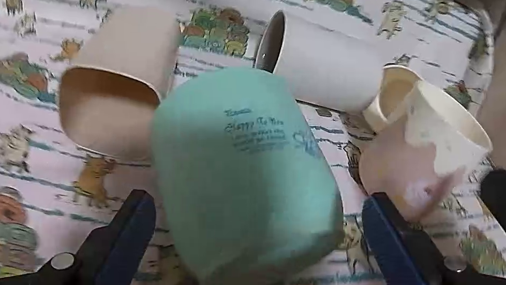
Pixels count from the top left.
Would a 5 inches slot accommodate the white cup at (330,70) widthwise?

Yes

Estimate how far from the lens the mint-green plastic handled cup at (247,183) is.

4.8 inches

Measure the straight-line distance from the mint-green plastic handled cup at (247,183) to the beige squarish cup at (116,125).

5.4 inches

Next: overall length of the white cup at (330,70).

5.2 inches

